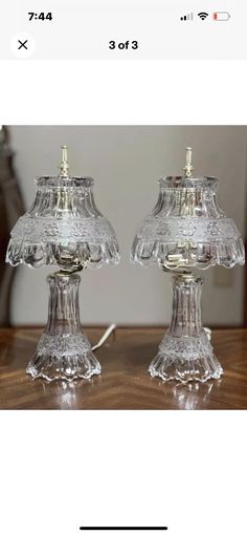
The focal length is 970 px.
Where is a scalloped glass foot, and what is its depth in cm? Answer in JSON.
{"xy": [185, 360], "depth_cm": 142.1}
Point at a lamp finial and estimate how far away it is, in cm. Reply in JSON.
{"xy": [64, 162], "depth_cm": 140.6}
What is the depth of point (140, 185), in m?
1.851
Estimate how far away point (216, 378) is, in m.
1.434
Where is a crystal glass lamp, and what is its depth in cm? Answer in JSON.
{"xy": [69, 251], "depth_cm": 136.1}
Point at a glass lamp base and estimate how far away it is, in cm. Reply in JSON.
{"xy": [63, 336], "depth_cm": 142.9}
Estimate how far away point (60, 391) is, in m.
1.374
